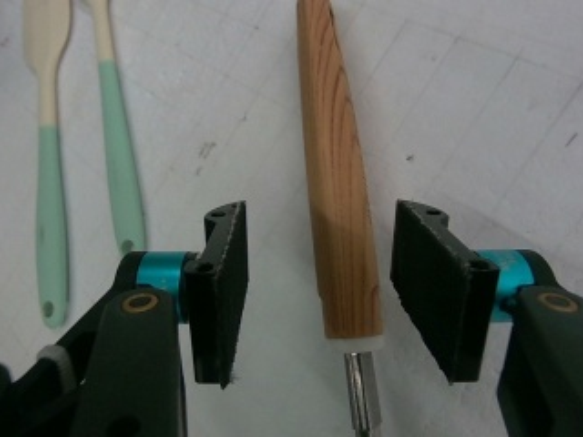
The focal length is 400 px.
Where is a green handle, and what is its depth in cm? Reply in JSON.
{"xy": [51, 208], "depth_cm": 19.5}
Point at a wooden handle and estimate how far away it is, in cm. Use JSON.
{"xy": [343, 241], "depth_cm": 11.6}
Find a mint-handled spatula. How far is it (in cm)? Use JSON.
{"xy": [51, 30], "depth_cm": 22.7}
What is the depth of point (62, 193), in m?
0.201
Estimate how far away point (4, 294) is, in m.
0.211
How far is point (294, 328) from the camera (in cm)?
13.8
